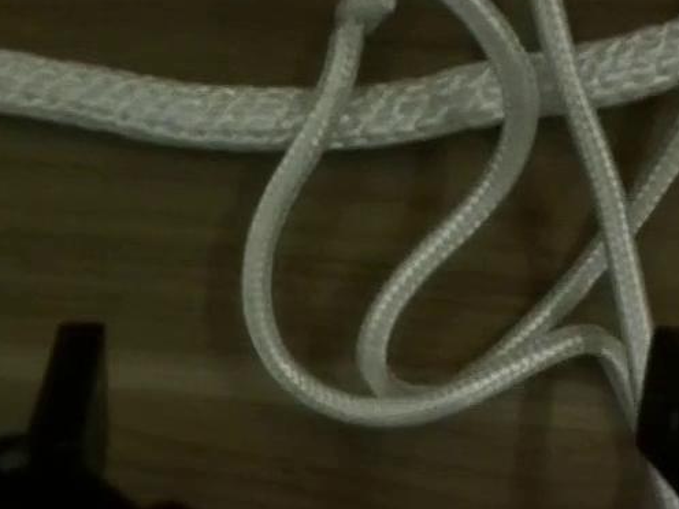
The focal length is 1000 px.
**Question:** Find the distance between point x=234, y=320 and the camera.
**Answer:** approximately 24.1 cm

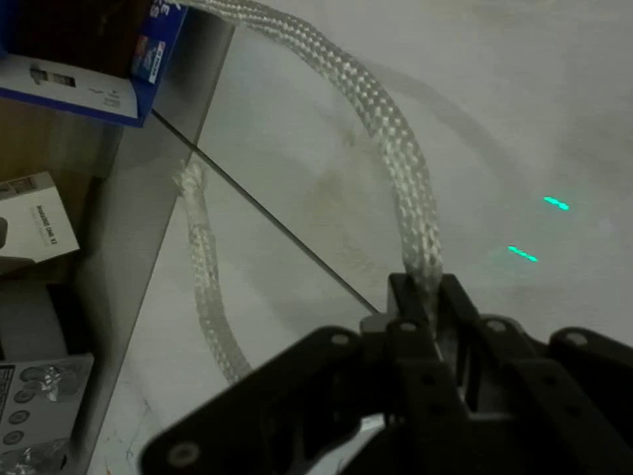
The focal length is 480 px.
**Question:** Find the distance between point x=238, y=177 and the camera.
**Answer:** approximately 49.7 cm

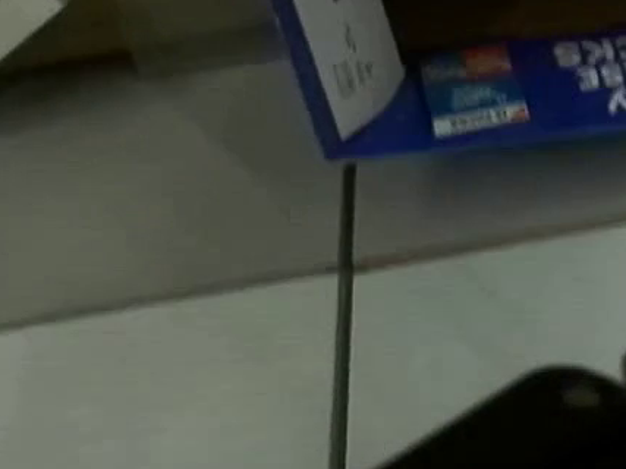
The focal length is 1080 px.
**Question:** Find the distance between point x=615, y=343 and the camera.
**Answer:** approximately 44.0 cm

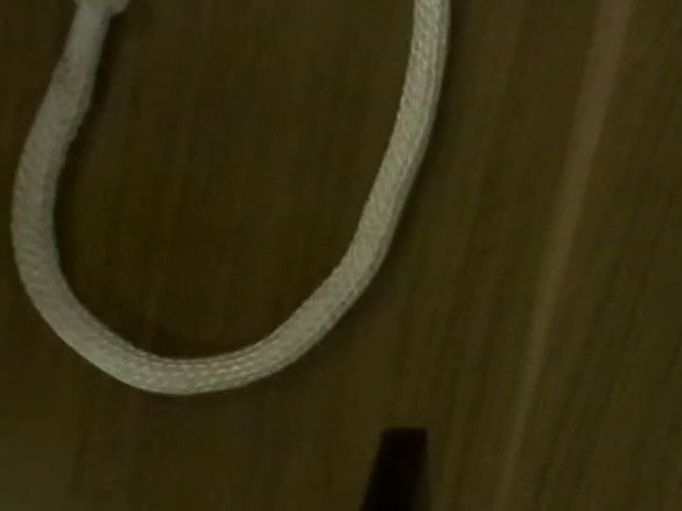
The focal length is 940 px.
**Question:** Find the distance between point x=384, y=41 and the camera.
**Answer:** approximately 35.8 cm

